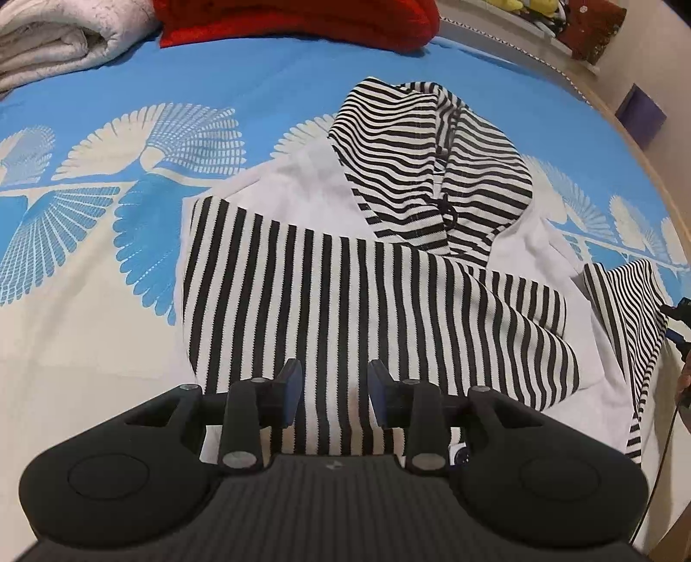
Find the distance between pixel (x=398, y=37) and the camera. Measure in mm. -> 497 millimetres.
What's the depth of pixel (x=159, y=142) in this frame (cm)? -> 31.3 centimetres.
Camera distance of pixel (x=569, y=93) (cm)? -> 73.7 centimetres.
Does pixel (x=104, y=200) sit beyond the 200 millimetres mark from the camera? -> Yes.
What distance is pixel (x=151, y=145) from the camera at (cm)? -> 31.0 centimetres.
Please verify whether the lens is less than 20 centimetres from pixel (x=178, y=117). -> No.
